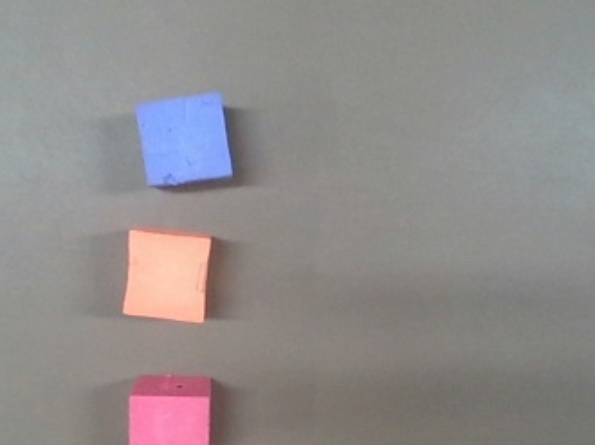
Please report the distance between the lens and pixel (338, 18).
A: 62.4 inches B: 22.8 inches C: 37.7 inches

B

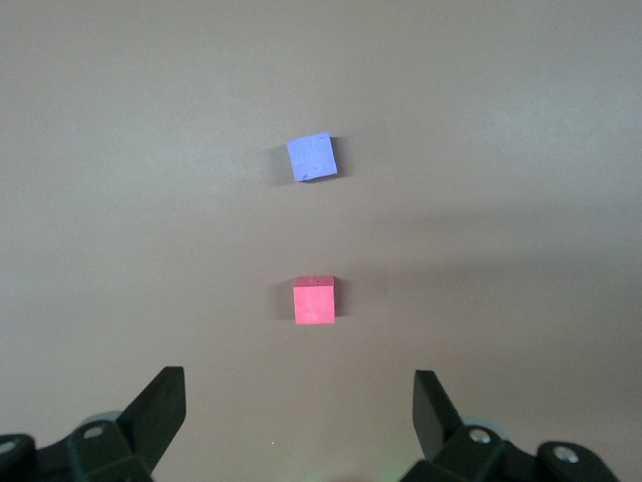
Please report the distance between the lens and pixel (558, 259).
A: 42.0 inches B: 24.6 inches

B

